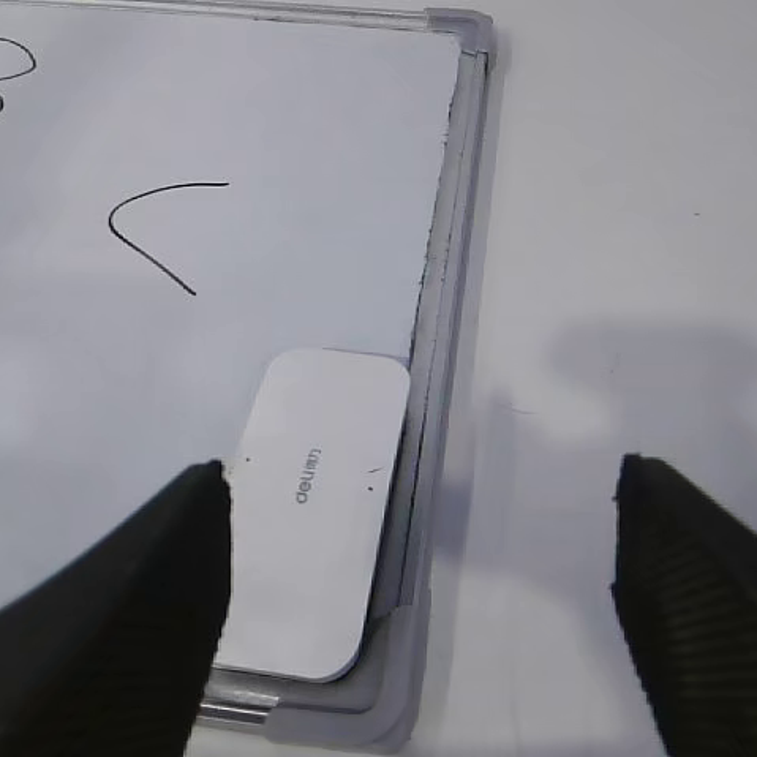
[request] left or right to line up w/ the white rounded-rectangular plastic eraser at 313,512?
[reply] Left, that's it.
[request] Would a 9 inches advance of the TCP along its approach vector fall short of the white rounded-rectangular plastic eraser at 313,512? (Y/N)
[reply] N
